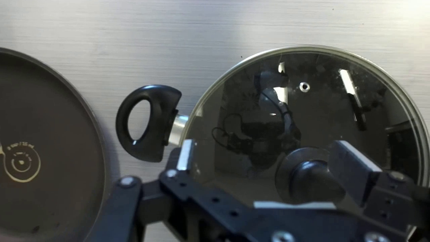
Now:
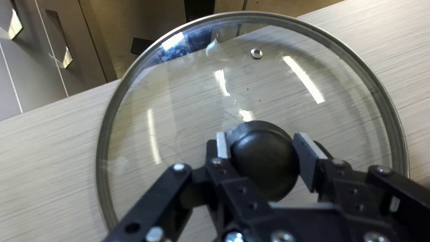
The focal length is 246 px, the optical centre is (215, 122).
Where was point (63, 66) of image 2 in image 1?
out of view
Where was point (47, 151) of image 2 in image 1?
out of view
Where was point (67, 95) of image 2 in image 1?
out of view
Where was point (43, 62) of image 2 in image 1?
out of view
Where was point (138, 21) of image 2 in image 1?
out of view
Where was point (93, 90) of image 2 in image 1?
out of view
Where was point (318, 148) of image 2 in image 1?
on the gripper
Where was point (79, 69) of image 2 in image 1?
out of view
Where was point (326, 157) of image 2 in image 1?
on the gripper
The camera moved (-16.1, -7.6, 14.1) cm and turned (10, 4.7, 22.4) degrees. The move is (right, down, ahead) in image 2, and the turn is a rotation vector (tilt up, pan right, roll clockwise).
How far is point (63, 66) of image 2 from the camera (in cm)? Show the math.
Same point in image 1: out of view, so can't triangulate
Estimated depth: about 69.1 cm
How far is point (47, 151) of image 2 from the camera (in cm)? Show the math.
Same point in image 1: out of view, so can't triangulate
Estimated depth: about 20.4 cm
